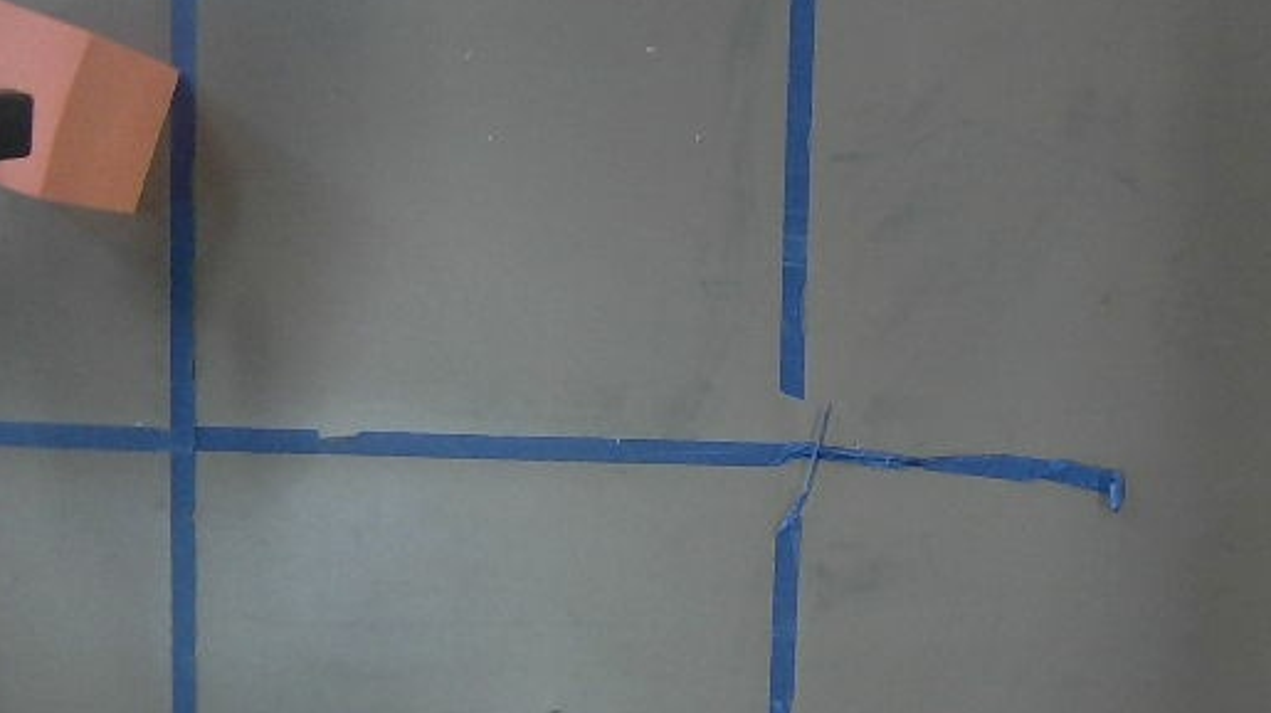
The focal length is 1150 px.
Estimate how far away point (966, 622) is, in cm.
46.6
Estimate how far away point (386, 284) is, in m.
0.45
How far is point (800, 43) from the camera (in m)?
0.45
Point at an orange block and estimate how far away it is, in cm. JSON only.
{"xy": [104, 97], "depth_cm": 40.7}
